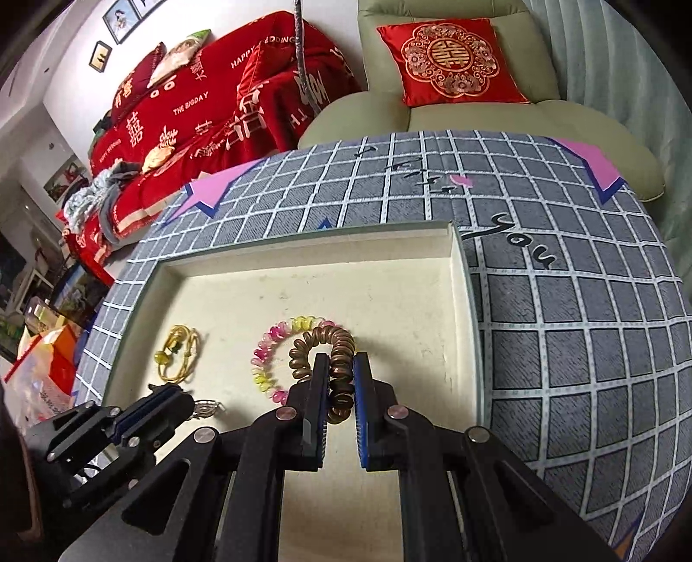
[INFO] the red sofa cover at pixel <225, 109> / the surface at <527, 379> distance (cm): 160.6
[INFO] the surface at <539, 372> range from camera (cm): 11.9
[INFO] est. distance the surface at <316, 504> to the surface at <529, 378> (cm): 14.1
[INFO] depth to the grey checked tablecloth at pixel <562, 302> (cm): 13.4
